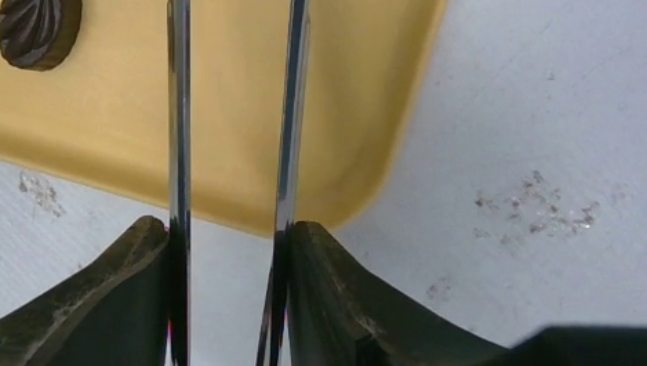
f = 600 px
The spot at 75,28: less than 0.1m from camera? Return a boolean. False
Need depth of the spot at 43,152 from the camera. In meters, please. 0.199m
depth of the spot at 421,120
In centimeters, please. 20.0cm
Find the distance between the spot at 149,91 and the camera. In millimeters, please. 195mm
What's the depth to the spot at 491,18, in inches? 7.5in
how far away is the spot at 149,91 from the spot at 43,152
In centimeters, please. 4.5cm
